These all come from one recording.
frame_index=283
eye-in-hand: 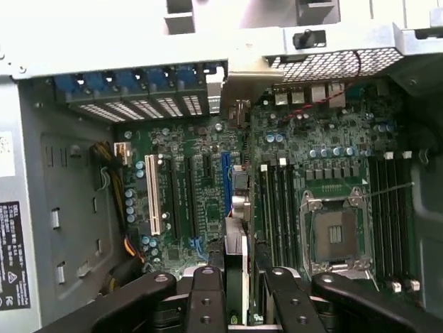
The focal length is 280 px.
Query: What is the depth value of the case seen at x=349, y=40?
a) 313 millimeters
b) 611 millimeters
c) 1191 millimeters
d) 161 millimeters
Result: d) 161 millimeters
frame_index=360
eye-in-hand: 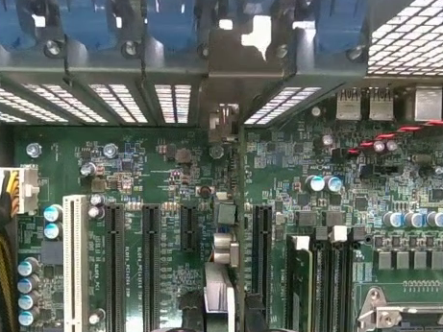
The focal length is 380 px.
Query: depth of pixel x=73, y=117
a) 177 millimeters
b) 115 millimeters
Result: a) 177 millimeters
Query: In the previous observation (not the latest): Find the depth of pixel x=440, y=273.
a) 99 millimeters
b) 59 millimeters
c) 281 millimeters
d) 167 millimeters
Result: c) 281 millimeters
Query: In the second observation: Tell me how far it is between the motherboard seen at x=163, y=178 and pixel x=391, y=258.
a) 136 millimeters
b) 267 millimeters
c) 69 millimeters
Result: a) 136 millimeters
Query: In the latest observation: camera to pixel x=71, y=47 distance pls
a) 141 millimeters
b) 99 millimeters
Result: b) 99 millimeters
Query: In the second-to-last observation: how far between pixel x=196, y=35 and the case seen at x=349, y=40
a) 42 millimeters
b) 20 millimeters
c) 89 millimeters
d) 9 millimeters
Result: c) 89 millimeters
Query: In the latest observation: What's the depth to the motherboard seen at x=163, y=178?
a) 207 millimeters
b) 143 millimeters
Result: a) 207 millimeters
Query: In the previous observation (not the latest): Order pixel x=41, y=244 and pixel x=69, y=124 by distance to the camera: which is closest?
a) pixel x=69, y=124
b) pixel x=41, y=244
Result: b) pixel x=41, y=244
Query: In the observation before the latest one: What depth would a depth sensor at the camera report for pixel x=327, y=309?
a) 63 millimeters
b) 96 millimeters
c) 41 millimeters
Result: b) 96 millimeters
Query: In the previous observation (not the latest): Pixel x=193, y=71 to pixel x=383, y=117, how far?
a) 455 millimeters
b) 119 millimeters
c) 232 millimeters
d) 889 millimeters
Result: c) 232 millimeters
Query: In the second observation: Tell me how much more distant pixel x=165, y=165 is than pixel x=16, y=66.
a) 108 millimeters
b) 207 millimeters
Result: a) 108 millimeters
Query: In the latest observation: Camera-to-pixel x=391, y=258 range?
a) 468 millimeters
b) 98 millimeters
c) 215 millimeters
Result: c) 215 millimeters
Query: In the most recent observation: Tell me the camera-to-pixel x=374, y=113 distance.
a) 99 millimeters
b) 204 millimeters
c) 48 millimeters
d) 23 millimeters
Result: b) 204 millimeters
